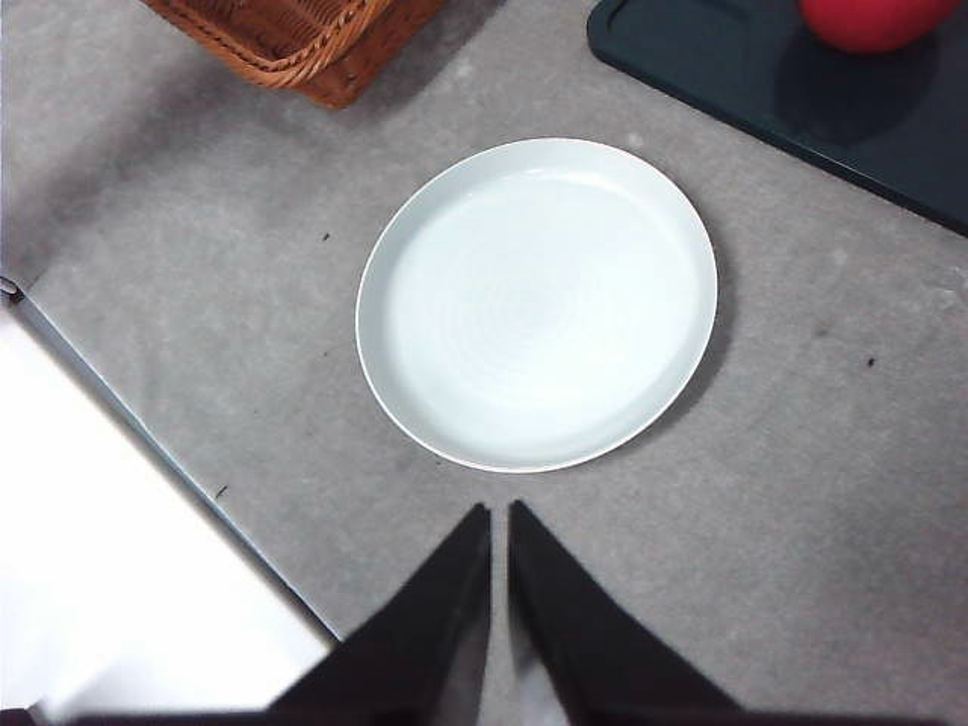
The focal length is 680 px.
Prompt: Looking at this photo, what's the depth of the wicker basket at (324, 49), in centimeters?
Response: 38.2 centimeters

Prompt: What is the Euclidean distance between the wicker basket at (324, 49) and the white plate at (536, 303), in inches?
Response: 7.4 inches

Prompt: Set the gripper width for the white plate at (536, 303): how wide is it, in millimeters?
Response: 184 millimeters

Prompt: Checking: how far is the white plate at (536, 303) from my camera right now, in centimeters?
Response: 35.9 centimeters

